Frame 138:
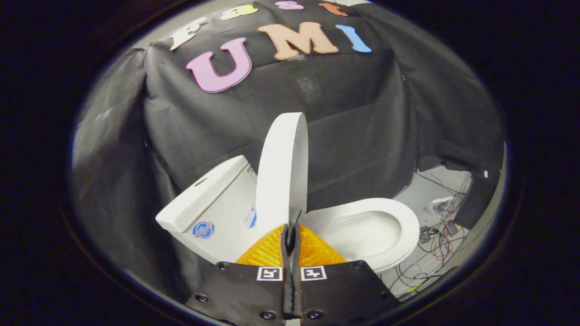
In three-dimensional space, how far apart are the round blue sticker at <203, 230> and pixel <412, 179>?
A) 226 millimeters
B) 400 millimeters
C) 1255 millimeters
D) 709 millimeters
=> C
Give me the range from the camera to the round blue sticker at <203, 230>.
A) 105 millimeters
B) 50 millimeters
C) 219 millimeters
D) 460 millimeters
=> C
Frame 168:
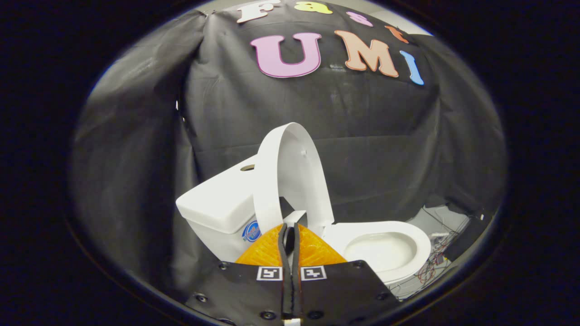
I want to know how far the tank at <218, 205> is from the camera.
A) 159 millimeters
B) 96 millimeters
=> A
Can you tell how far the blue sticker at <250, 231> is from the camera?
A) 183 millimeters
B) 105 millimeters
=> A
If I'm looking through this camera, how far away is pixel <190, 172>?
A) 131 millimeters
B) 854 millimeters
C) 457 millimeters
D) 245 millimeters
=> C
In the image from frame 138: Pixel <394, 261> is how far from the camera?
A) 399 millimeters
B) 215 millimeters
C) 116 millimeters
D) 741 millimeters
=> B
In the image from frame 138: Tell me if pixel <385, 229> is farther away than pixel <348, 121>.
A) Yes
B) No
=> B
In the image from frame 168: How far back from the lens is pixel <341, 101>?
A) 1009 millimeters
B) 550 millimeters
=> B
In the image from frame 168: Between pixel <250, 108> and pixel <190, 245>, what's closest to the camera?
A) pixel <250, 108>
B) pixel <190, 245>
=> B
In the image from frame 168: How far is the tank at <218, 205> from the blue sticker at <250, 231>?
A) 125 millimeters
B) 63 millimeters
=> B
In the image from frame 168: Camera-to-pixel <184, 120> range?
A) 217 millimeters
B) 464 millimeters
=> B
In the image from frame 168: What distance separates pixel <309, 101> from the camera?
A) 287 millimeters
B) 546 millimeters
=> B
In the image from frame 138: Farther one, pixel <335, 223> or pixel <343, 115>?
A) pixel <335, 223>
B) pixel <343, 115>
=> B
